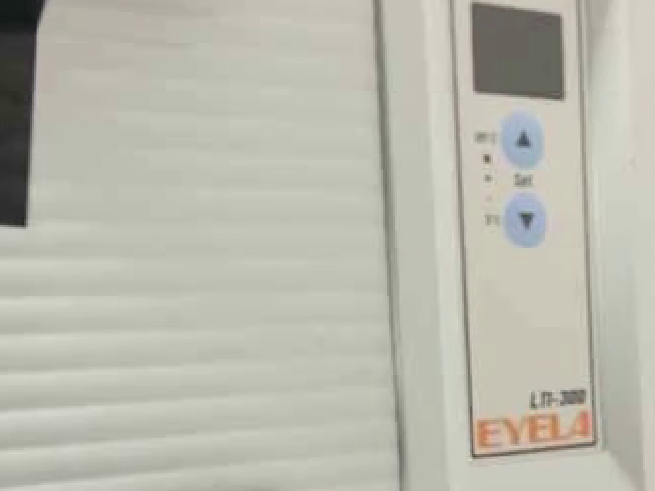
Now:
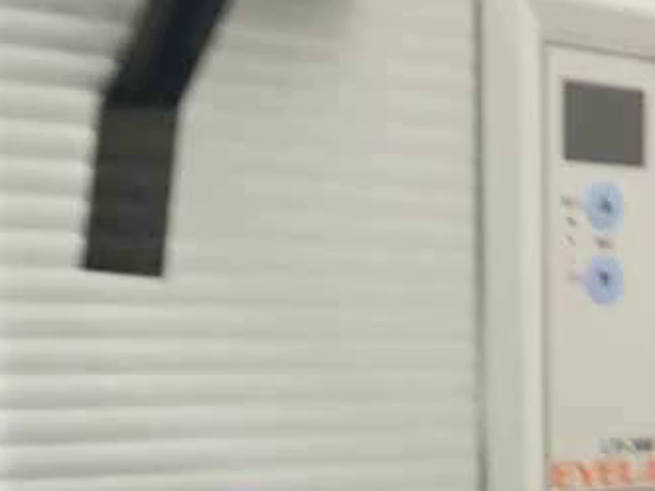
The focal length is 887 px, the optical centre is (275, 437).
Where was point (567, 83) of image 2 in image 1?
[475, 7]
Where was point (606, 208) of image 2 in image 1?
[524, 143]
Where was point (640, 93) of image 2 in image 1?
[556, 18]
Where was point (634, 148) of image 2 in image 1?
[552, 78]
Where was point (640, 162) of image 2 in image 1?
[559, 93]
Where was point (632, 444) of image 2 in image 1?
[562, 398]
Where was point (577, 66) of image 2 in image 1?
out of view
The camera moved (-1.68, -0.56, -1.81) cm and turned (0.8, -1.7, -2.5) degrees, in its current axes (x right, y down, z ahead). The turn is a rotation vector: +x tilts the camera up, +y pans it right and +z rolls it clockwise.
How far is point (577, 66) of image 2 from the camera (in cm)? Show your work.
Same point in image 1: out of view, so can't triangulate
Depth by eye ≈ 20.5 cm
